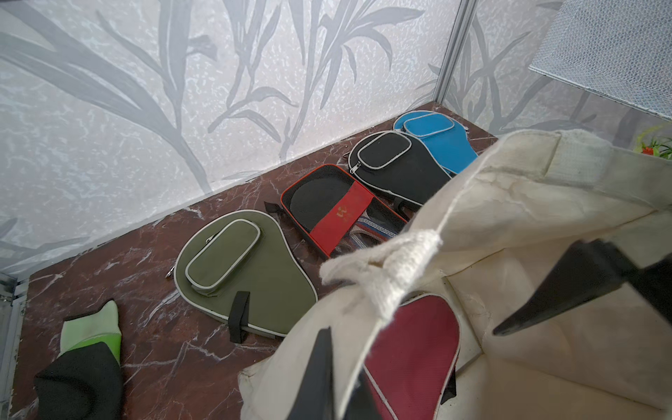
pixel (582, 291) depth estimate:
119 mm
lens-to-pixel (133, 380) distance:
341 mm
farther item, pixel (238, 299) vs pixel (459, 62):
pixel (459, 62)
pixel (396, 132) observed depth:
624 mm
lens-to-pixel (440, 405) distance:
308 mm
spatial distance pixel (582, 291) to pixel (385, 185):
433 mm
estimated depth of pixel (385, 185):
543 mm
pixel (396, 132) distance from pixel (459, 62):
378 mm
